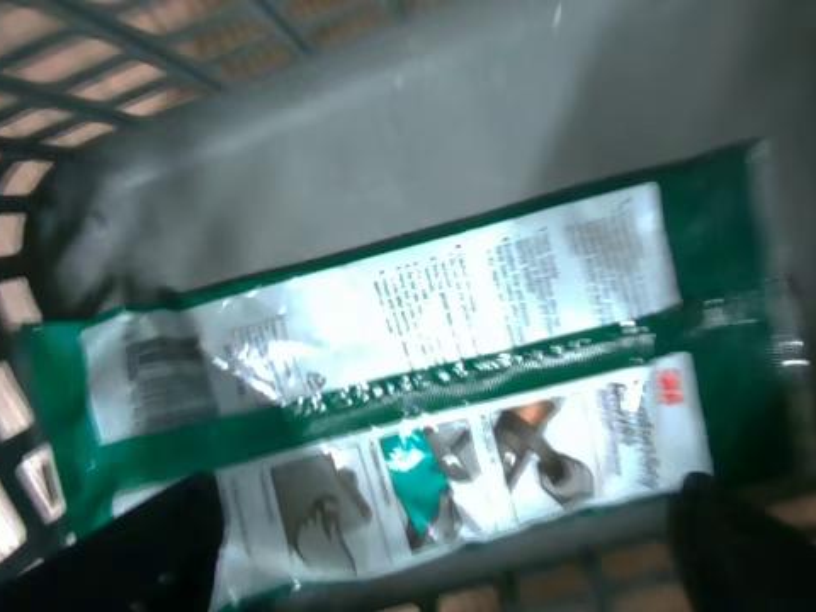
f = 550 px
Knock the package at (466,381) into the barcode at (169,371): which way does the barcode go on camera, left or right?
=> left
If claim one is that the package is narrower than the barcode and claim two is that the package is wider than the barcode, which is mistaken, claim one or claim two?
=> claim one
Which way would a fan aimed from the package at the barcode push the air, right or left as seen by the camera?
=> left
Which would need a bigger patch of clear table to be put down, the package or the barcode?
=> the package
